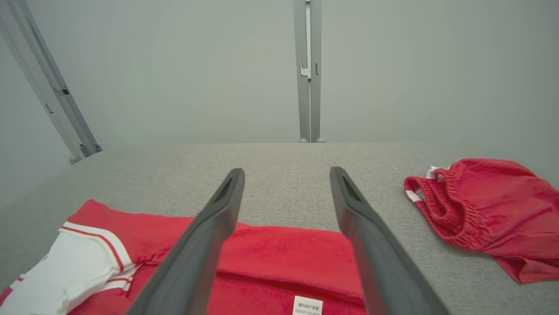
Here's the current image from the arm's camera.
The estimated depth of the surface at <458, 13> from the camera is 55 centimeters.
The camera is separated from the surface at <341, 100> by 73 centimeters.
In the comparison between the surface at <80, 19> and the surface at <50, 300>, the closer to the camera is the surface at <50, 300>.
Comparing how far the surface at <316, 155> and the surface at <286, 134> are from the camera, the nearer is the surface at <316, 155>.
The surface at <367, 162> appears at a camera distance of 40 centimeters.
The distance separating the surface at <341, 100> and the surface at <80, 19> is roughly 96 centimeters.
